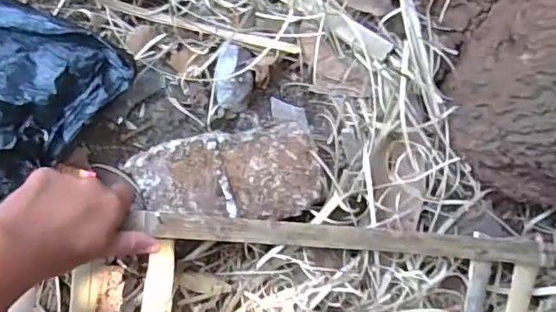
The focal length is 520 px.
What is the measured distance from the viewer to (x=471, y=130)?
499mm

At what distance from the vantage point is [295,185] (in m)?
0.47

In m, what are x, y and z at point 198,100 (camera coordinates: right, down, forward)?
(-0.081, -0.056, 0.522)

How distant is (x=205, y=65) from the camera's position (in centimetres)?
50.9

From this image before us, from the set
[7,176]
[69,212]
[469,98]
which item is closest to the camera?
[69,212]

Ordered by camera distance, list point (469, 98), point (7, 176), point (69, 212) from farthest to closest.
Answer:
point (469, 98) → point (7, 176) → point (69, 212)

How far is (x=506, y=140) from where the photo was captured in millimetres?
460

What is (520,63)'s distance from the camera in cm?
43.2

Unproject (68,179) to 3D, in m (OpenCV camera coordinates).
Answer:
(-0.168, 0.019, 0.403)

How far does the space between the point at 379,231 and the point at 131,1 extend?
327 mm

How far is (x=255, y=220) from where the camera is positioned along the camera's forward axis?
46.8 centimetres

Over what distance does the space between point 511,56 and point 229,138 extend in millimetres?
248

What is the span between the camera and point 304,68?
0.53 metres

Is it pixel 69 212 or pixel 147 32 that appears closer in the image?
pixel 69 212

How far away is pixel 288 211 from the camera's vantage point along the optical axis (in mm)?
476

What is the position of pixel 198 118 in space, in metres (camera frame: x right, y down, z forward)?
(-0.082, -0.039, 0.528)

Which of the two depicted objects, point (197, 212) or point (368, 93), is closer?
point (197, 212)

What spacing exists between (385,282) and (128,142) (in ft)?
0.94

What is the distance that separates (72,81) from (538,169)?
1.361 feet

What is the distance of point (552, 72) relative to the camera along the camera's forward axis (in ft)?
1.31

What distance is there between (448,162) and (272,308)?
0.22 meters

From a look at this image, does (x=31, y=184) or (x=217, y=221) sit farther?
(x=217, y=221)

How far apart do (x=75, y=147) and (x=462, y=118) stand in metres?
0.37
